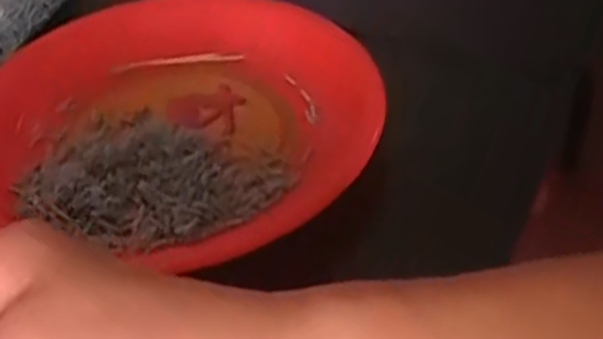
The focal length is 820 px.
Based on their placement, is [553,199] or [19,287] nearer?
[19,287]

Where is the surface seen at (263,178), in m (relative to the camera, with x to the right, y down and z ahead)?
(-0.020, 0.004, 0.422)

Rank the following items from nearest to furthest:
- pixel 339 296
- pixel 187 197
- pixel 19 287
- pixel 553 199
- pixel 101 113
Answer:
pixel 19 287
pixel 339 296
pixel 187 197
pixel 101 113
pixel 553 199

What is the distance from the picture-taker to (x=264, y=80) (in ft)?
1.603

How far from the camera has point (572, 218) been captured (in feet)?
4.503

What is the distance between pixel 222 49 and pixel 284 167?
114mm

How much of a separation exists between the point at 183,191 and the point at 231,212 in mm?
27

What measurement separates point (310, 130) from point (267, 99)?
0.044 m

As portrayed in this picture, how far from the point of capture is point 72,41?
49.2cm

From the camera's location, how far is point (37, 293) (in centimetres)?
23.3

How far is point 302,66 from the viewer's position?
48.4cm

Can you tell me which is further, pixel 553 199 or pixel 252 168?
pixel 553 199

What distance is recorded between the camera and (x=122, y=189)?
1.381ft

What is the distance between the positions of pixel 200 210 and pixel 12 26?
0.216 metres

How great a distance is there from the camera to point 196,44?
0.508 meters

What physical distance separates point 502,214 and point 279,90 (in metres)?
0.969

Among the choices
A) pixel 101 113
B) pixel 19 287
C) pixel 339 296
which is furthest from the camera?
pixel 101 113

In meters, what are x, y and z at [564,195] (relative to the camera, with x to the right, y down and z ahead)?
(0.429, 0.042, 1.347)

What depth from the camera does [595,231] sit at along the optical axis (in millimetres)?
1380

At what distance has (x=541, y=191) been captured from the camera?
4.446ft

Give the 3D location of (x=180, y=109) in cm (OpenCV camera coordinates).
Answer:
(-7.1, -3.5, 47.6)

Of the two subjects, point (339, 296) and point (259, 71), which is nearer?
point (339, 296)

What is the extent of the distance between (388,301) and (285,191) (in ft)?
0.486
